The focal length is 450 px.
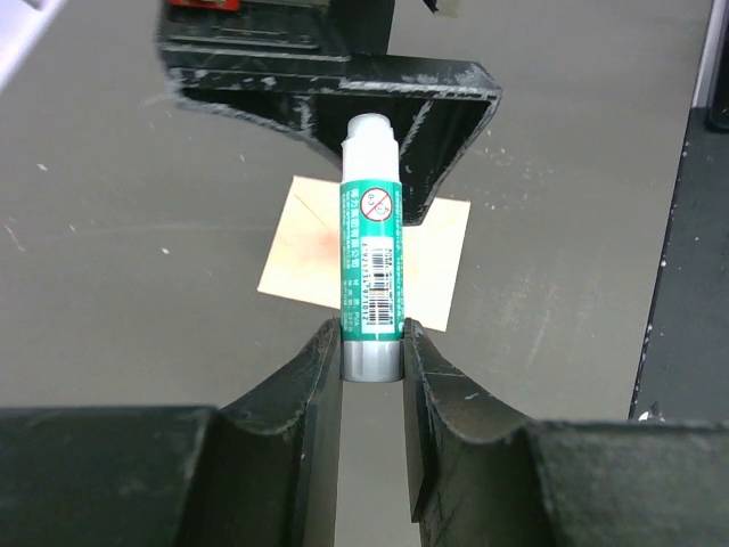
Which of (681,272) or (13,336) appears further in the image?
(13,336)

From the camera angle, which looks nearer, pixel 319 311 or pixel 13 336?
pixel 319 311

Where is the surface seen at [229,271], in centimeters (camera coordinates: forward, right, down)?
(39.0, -12.3, -0.2)

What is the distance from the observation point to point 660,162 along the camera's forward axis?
36.9 cm

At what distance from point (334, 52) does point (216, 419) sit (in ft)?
0.370

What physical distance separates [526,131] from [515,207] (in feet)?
0.255

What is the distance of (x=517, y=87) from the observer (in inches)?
16.27

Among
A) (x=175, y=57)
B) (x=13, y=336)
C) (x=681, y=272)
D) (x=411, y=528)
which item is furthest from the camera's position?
(x=13, y=336)

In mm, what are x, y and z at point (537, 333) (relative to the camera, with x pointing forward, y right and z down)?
(337, 127, 45)

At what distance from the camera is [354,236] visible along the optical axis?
0.431 ft

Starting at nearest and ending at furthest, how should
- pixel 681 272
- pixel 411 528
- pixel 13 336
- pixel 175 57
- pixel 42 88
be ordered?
pixel 175 57
pixel 411 528
pixel 681 272
pixel 13 336
pixel 42 88

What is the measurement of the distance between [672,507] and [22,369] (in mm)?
488

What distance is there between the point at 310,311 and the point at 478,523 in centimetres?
32.4

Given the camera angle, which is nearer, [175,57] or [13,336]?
[175,57]

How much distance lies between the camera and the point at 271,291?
37.8 cm

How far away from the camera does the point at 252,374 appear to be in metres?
0.357

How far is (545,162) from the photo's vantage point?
38.4cm

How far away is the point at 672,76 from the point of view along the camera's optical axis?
15.56 inches

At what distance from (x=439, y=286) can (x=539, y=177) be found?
0.131 meters

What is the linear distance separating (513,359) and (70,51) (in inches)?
23.23

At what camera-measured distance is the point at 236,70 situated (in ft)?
0.378

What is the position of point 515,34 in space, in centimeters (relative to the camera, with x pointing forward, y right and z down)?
(43.4, 14.3, -23.6)

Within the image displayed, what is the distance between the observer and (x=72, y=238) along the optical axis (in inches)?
16.75
